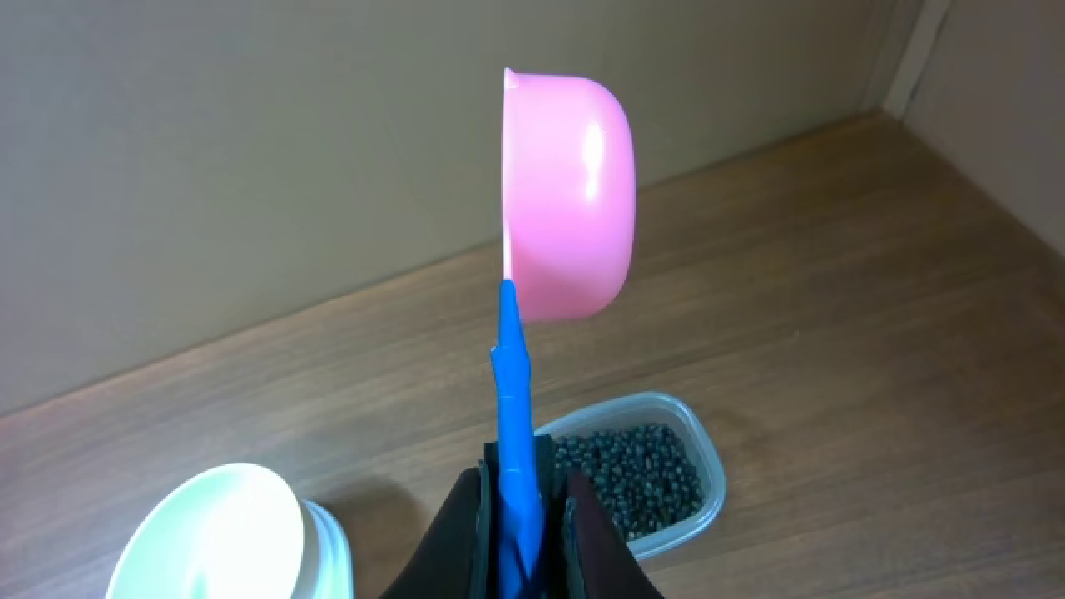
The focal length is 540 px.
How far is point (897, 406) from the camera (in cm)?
47.7
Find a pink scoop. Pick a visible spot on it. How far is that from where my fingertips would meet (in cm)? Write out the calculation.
Where the fingertips would meet: at (525, 496), depth ≈ 9.5 cm
Pink scoop: at (568, 140), depth ≈ 13.7 cm
Ahead = object depth - fingertip depth = 13.7 - 9.5 = 4.2 cm
Right of the fingertips ≈ 1.1 cm
Down from the fingertips ≈ -7.5 cm
Total distance = √(ahead² + right² + down²) = √(4.2² + 1.1² + (-7.5)²) = 8.7 cm
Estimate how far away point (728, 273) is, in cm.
59.2
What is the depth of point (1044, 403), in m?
0.454
